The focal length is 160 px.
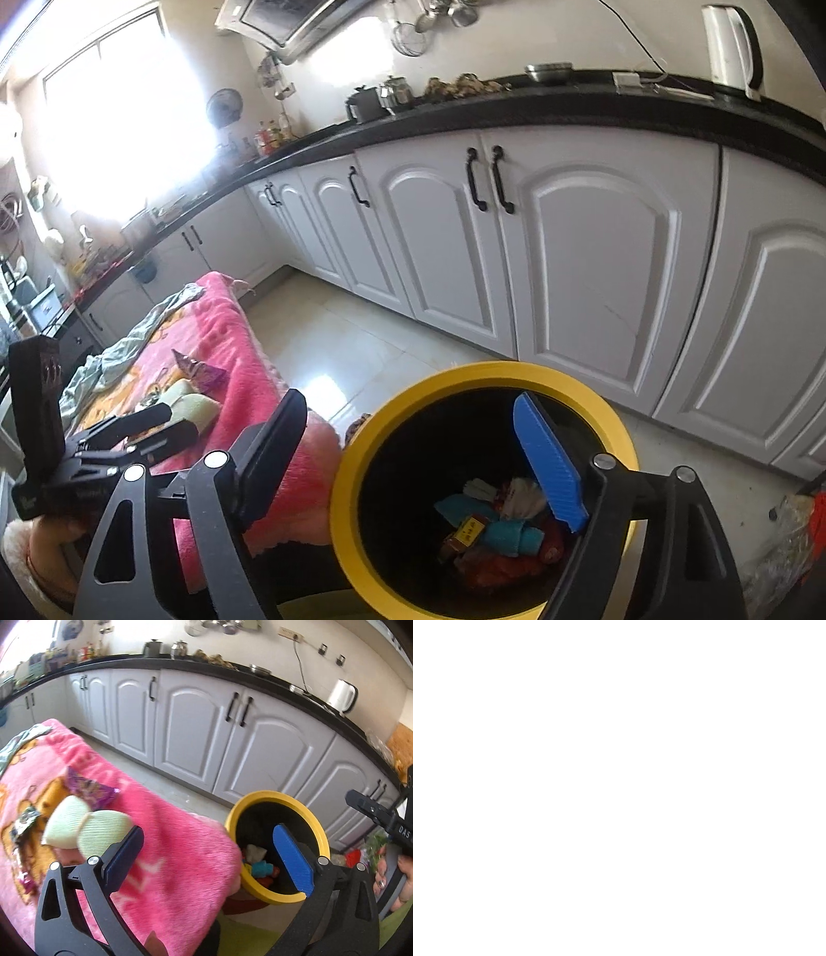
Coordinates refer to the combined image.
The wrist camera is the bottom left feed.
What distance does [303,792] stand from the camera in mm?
649

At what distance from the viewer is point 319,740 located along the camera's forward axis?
1.608 feet

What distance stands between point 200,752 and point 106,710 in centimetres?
75.2

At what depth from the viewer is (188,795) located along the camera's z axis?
0.993 metres

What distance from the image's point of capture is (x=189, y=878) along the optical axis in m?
0.163

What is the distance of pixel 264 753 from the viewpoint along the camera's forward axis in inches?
25.03

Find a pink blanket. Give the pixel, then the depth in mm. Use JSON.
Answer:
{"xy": [165, 847], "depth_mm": 181}

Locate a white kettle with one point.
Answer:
(342, 695)

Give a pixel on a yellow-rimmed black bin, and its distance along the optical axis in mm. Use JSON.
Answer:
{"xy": [314, 820], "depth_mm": 343}

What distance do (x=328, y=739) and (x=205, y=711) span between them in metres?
0.522

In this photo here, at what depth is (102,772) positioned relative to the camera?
0.247 m

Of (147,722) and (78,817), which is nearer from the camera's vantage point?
(78,817)

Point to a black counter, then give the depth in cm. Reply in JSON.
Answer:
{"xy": [206, 669], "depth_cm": 49.5}

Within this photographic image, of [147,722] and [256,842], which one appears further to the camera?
[147,722]

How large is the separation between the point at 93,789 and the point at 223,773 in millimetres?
657

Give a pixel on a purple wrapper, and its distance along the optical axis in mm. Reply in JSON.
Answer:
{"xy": [90, 788], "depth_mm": 181}

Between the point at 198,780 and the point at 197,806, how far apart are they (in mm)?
164

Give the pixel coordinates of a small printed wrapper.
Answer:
(25, 822)

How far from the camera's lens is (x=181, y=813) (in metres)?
0.229

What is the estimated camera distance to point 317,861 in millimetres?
63

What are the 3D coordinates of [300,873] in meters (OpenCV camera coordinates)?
(0.052, 0.050, 0.067)

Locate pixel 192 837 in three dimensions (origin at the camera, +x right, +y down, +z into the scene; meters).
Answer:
(-0.018, 0.071, 0.203)

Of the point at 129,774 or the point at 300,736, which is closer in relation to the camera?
the point at 300,736
